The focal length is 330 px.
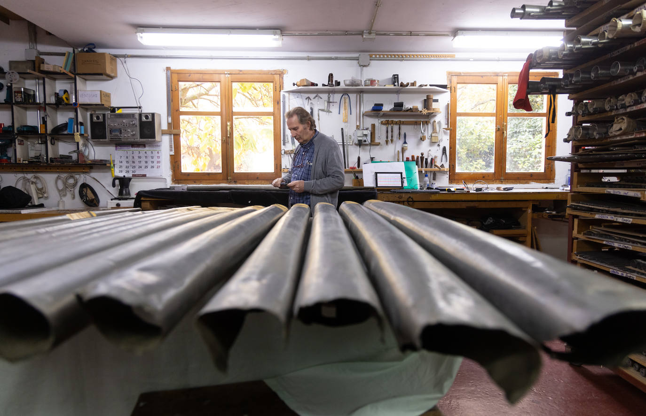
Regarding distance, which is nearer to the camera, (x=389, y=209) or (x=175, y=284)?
(x=175, y=284)

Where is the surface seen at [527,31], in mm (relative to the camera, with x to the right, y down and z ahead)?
(2614, -2254, 4168)

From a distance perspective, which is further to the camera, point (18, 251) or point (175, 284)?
point (18, 251)

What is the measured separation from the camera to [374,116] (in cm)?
497

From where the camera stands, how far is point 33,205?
4539 millimetres

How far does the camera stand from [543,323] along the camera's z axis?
0.33 meters

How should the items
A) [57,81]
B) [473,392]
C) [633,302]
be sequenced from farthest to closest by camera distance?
[57,81]
[473,392]
[633,302]

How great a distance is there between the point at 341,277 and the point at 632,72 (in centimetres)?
199

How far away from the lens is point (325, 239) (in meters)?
0.65

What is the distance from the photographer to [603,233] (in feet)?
6.27

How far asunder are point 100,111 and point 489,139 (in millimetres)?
5933

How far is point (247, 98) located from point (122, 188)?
221cm

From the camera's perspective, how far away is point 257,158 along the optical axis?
5062mm

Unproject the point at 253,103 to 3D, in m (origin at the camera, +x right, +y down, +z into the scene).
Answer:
(-1.06, -1.61, 5.00)

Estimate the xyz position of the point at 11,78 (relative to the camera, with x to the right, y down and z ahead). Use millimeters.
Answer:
(-4277, -1776, 4477)

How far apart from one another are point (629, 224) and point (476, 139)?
3251 mm

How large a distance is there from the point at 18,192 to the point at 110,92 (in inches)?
72.4

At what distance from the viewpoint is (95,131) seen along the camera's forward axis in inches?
185

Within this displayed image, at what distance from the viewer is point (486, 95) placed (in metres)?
5.02

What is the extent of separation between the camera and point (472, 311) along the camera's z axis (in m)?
0.33

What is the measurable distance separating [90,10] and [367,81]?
11.3 feet

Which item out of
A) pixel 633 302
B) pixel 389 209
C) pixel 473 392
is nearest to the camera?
pixel 633 302

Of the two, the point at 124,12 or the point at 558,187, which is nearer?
the point at 124,12
